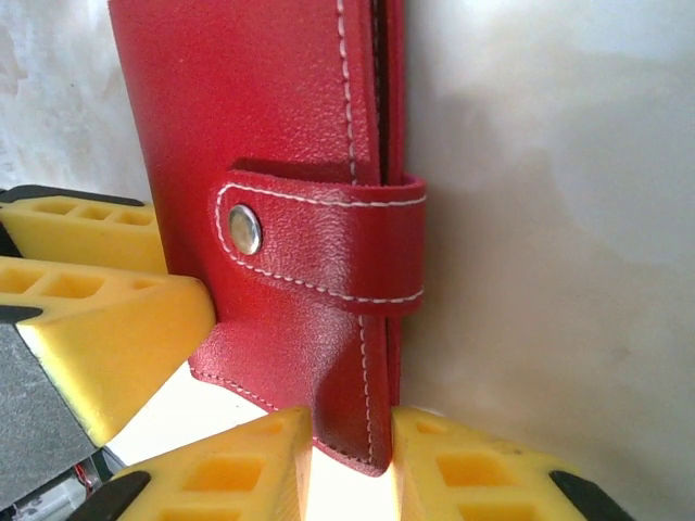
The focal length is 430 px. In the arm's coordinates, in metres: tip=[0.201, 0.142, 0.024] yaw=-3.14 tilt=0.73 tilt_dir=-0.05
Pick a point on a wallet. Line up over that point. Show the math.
Wallet: pixel (266, 102)
Spot straight below the gripper: (350, 426)
Error right in the image ≈ -0.015 m
Error up in the image ≈ 0.066 m
Image right, in the arm's axes = (cos(yaw), sin(yaw)) = (cos(-3.14), sin(-3.14)) = (-1.000, -0.002)
Image up, in the arm's axes = (-sin(yaw), cos(yaw)) = (0.002, -1.000)
Move = error right * image right + error up * image up = -0.015 * (-1.000, -0.002) + 0.066 * (0.002, -1.000) = (0.015, -0.066) m
New position = tip + move = (0.201, 0.142) + (0.015, -0.066) = (0.216, 0.076) m
Length of the move = sqrt(0.015^2 + (-0.066)^2) = 0.068 m
Already lined up (within 0.02 m)? 0.068 >= 0.02, so no
